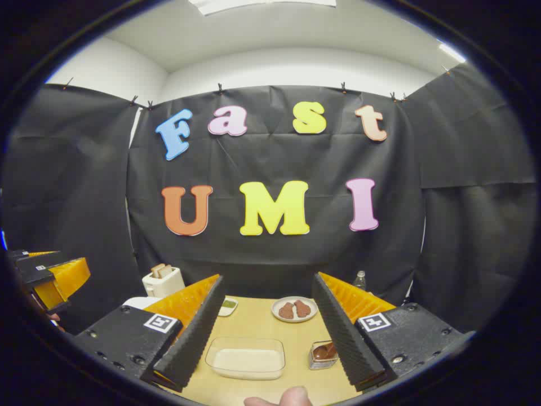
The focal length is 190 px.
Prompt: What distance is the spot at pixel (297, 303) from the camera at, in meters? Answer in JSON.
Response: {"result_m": 0.706}

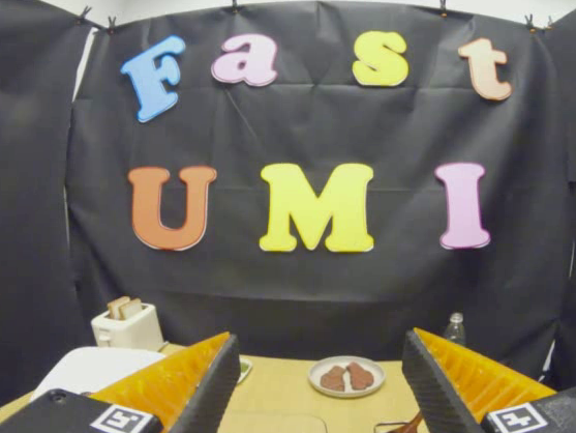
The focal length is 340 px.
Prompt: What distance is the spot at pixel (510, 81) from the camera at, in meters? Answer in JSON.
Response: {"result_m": 0.977}

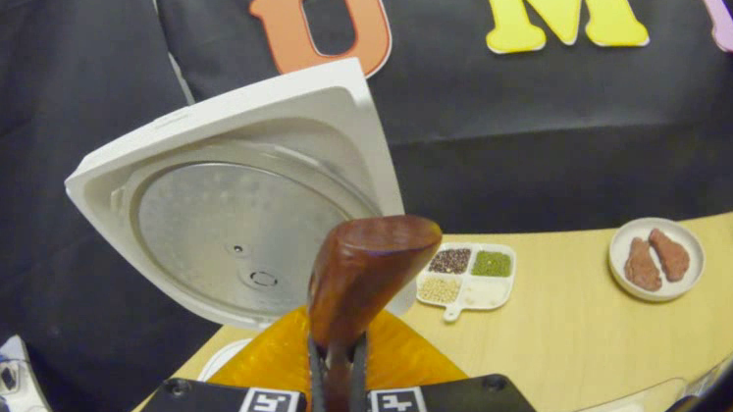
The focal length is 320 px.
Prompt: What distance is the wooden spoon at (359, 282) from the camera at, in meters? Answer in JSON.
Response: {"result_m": 0.084}

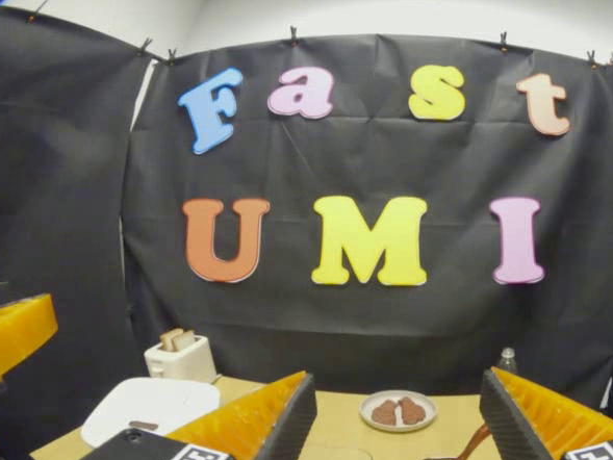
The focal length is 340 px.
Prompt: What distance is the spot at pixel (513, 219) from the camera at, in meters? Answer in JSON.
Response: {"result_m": 0.904}

